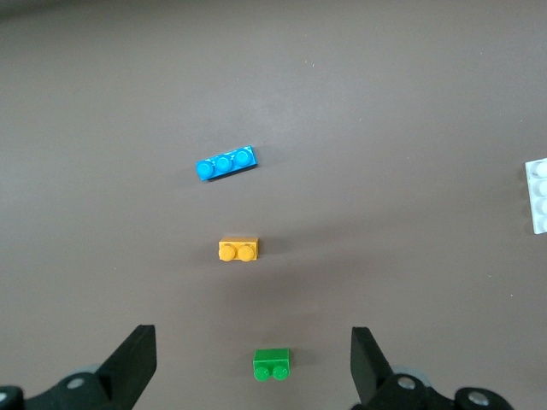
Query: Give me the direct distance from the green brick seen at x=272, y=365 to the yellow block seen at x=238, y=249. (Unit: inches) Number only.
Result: 8.4
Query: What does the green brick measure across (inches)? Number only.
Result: 2.5
